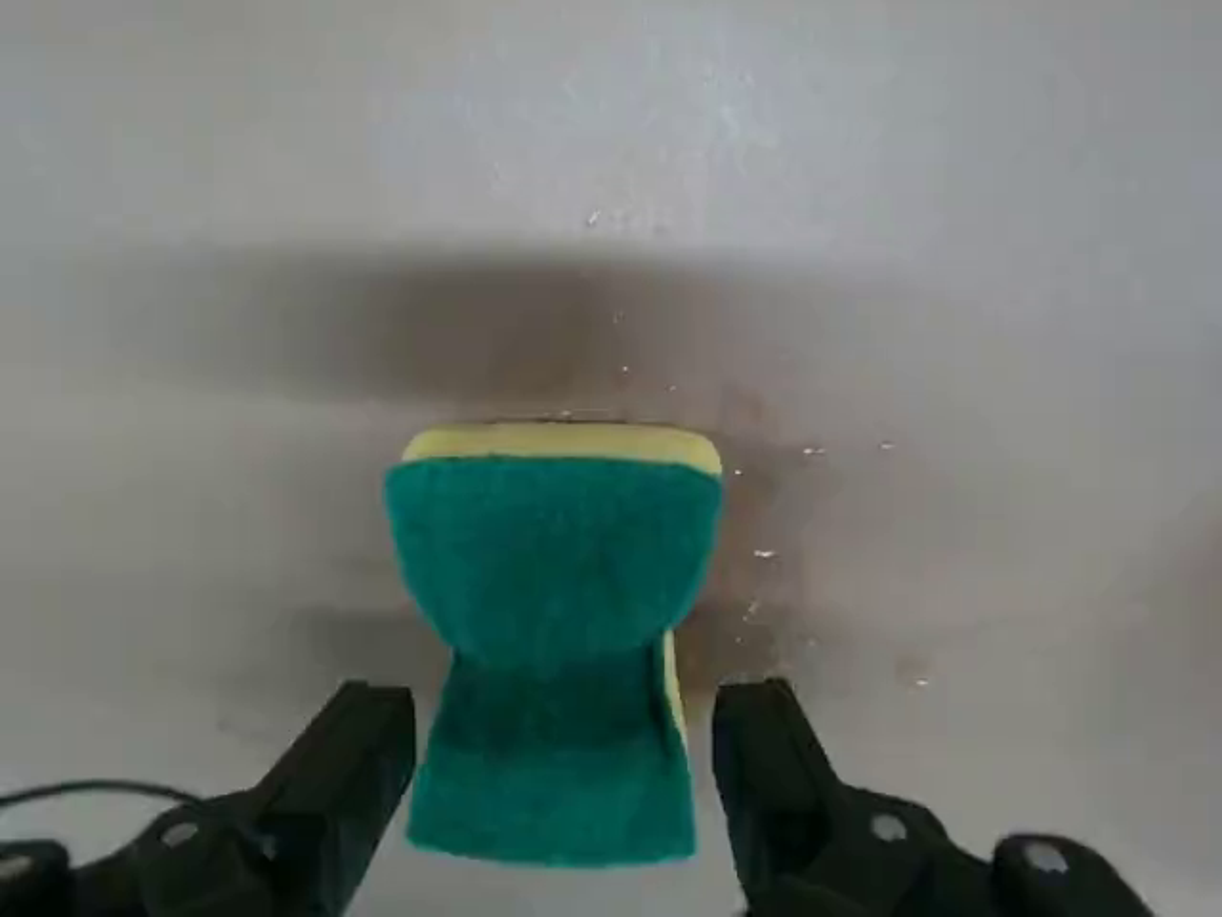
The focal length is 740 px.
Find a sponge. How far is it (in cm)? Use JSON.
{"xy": [550, 642], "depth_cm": 15.7}
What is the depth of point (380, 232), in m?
0.161
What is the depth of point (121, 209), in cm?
15.9
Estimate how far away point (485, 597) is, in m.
0.152
